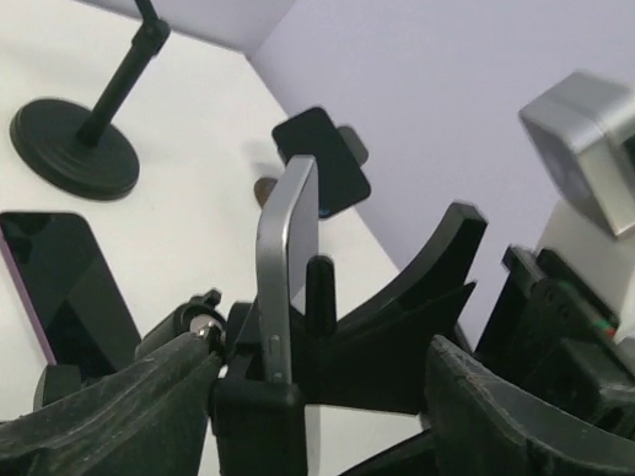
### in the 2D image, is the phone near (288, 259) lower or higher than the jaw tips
higher

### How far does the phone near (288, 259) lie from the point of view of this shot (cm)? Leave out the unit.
13.8

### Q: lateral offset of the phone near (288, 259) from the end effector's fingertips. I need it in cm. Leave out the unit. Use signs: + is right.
-0.7

